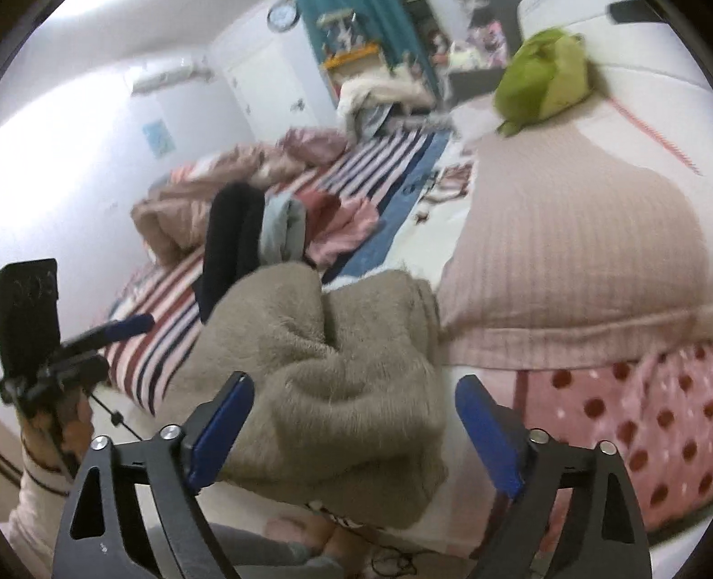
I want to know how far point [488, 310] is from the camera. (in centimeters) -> About 21.5 centimeters.
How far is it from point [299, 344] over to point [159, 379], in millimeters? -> Around 379 millimeters, point to point.
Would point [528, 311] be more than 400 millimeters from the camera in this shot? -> No.
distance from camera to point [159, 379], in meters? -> 0.383 meters or so.
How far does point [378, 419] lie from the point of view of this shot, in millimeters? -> Around 126 millimeters.
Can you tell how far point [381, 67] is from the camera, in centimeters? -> Depth: 211.9 centimeters.
